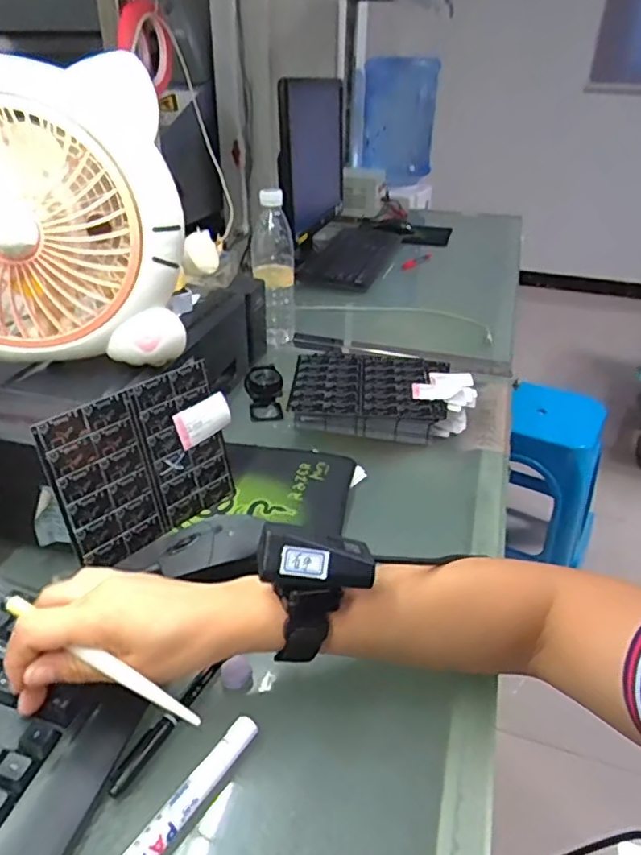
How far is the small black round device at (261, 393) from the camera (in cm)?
75.2
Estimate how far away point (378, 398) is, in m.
0.721
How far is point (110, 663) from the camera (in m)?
0.332
